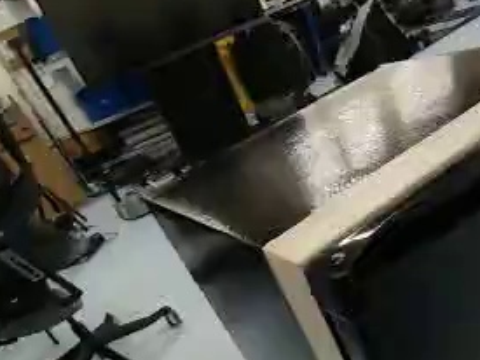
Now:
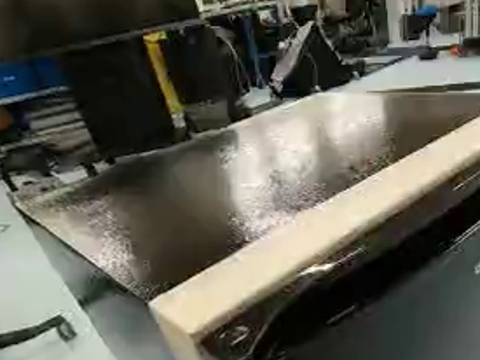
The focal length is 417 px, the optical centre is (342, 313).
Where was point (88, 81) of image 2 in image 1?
[169, 93]
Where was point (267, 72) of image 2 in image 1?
[331, 58]
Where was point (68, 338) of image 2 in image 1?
[175, 324]
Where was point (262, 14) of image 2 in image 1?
[322, 1]
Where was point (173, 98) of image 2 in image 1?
[245, 98]
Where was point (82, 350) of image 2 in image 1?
[189, 331]
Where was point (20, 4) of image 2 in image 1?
[109, 28]
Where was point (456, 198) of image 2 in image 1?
out of view
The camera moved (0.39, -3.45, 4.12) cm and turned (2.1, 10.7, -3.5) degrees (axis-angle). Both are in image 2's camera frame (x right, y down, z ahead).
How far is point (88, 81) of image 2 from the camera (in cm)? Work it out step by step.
Match in image 1: (169, 93)
Lens distortion: small
With the camera's turn undone = (169, 93) rotated by (-2.1, -10.7, 3.5) degrees = (89, 78)
Parallax in y = 78 - 81 = -3 px, too small to triangulate
Estimated depth ≈ 300.9 cm
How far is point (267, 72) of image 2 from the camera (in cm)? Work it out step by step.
Match in image 1: (331, 58)
Lens distortion: small
With the camera's turn undone = (331, 58) rotated by (-2.1, -10.7, 3.5) degrees = (268, 71)
Parallax in x = 268 - 267 = 1 px, too small to triangulate
Estimated depth ≈ 596.6 cm
